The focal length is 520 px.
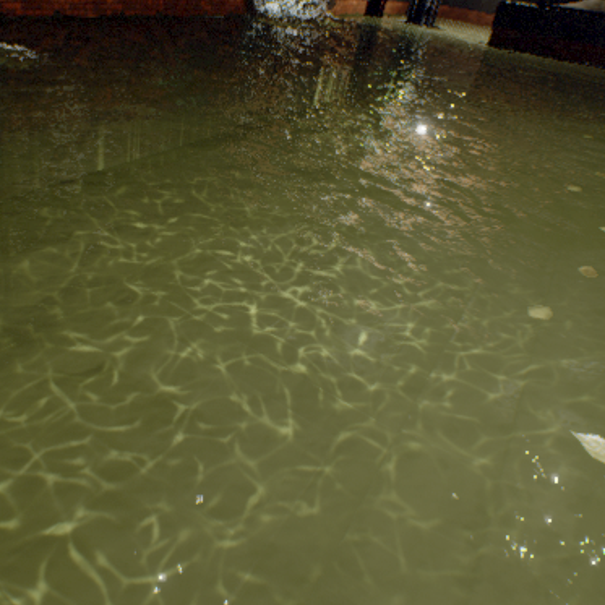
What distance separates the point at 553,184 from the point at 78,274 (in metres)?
14.1

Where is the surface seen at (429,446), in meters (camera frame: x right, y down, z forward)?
(1.56, 1.79, 7.39)

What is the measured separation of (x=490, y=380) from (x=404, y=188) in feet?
27.5

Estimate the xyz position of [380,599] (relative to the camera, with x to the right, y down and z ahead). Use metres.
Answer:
(0.68, 2.78, 5.61)

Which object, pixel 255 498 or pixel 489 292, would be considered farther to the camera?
pixel 489 292

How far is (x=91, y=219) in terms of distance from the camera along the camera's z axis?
9.50m

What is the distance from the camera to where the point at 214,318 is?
866 centimetres

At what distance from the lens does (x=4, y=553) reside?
5.13 meters

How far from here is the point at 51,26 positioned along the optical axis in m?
7.65

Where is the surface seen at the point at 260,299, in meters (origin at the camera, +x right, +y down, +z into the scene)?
(-0.83, -0.11, 9.71)

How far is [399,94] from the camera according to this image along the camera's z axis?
64.4ft

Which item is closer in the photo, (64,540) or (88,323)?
(64,540)

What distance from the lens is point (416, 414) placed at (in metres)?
7.85

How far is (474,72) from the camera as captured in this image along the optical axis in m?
25.2

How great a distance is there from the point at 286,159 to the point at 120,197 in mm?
6056

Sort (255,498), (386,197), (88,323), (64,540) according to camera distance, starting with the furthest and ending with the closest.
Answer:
(386,197) → (88,323) → (255,498) → (64,540)

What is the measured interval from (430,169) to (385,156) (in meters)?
1.49

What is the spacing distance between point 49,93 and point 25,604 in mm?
7518

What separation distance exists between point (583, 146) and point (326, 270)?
32.3 ft

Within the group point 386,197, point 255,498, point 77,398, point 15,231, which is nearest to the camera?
point 255,498

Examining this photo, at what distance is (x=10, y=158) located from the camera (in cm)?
816

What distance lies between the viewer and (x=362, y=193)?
49.4 feet

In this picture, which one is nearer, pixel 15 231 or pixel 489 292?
pixel 15 231
